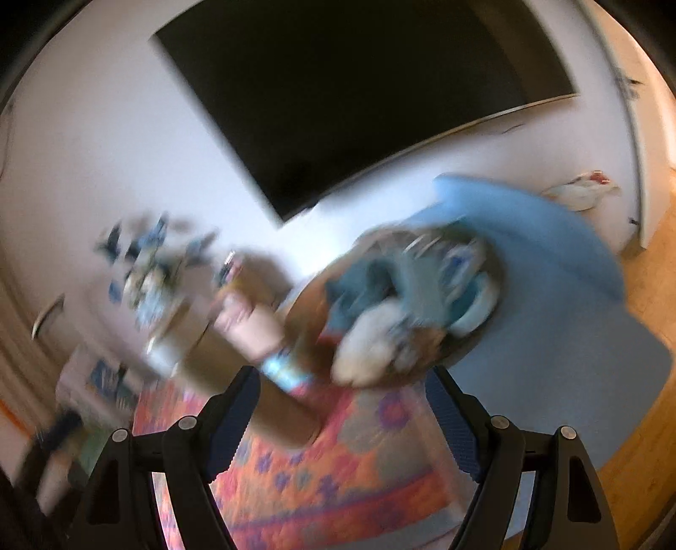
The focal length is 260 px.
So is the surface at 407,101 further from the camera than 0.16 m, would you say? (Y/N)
Y
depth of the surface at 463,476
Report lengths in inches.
6.4
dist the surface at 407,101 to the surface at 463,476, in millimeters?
549
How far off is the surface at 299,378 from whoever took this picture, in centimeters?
34.5
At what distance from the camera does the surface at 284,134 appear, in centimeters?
37.3
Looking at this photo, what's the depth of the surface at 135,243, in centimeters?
48.7
